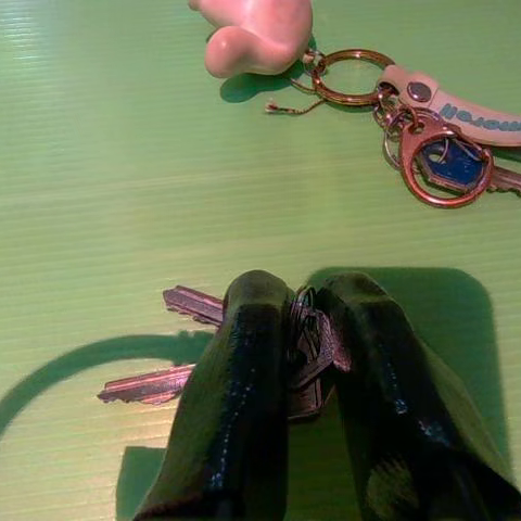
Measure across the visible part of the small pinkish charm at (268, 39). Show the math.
True size: about 3.0 cm
Opposite edges: (208, 39), (308, 39)
Apparent size = 308 - 208 = 100 px
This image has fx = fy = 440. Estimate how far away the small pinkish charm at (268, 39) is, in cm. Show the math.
Distance = focal length * true size / apparent size = 440 * 3.0 / 100 = 13.2 cm
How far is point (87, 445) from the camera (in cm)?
9.6
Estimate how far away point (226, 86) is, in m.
0.139
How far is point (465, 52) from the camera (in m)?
0.143
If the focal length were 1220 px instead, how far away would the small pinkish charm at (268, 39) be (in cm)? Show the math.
Distance = focal length * true size / apparent size = 1220 * 3.0 / 100 = 36.6 cm
